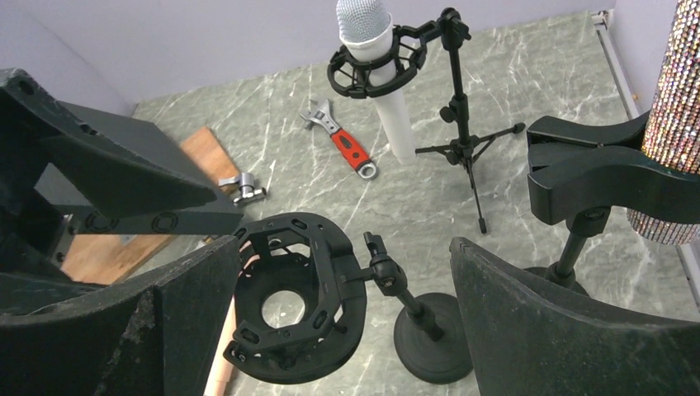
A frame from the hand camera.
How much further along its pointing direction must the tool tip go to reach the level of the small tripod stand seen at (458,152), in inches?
12
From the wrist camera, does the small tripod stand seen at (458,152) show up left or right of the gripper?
right
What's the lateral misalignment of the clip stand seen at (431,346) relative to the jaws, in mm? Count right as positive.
98
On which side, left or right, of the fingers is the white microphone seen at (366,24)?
right
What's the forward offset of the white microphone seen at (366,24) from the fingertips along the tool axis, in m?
0.23
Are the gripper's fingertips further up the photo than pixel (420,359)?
yes
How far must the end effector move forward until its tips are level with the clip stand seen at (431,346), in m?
0.06
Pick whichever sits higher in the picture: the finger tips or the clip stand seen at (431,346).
the finger tips
